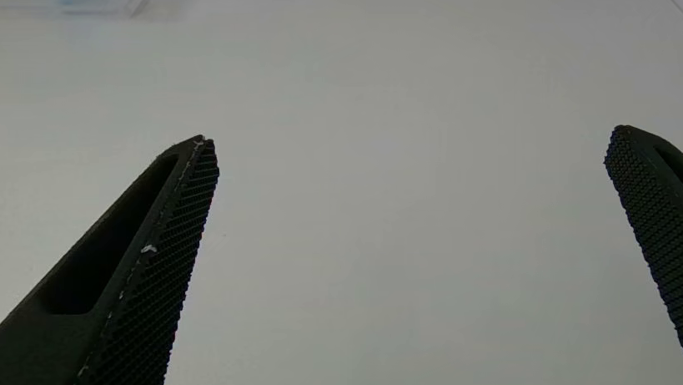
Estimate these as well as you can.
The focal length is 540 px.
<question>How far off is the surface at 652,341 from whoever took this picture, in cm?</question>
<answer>25.3 centimeters</answer>
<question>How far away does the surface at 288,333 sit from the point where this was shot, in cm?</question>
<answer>26.4 centimeters</answer>
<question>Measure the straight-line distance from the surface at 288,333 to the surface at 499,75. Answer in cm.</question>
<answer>26.9 centimeters</answer>
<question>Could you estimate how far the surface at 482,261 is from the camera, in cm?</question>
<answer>29.0 centimeters</answer>
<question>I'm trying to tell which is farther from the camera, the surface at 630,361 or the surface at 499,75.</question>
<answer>the surface at 499,75</answer>
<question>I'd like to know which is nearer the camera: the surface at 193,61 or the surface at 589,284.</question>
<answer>the surface at 589,284</answer>
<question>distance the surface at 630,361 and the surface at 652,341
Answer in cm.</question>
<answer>1.7 centimeters</answer>
